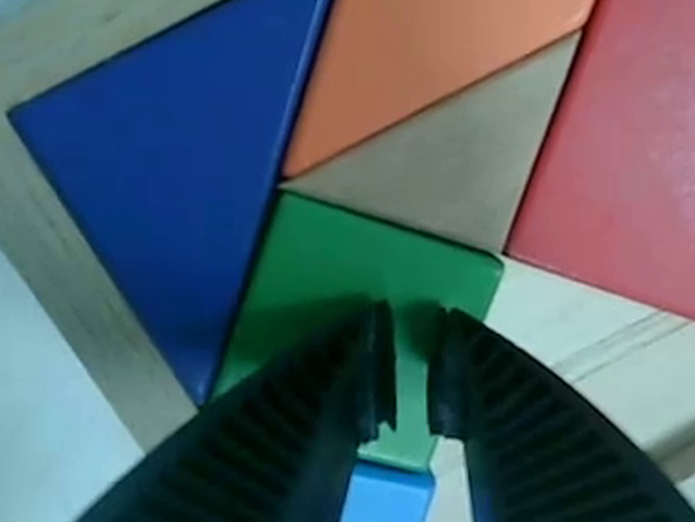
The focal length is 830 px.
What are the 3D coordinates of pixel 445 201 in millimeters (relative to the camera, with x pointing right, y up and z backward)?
(14, 9, -121)

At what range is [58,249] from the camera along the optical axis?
117 millimetres

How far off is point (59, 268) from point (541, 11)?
76 mm

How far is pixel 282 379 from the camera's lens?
0.356 feet

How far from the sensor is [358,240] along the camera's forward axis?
0.392ft

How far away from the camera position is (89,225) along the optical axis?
116 millimetres

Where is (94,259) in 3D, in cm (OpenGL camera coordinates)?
(-3.4, 0.0, -11.8)

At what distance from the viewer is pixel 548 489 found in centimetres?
9.0

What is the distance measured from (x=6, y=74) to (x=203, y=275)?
0.118ft

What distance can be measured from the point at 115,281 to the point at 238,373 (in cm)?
2.2

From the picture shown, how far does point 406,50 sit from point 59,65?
4.5cm

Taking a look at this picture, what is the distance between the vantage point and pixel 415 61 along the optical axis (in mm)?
115

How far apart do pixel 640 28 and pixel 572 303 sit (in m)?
0.04

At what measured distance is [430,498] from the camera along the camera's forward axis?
0.431 ft

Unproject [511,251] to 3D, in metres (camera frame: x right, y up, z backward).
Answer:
(0.025, 0.001, -0.124)

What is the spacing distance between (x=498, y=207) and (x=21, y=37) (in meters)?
0.07

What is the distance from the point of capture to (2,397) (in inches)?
5.12

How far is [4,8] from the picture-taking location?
117 mm
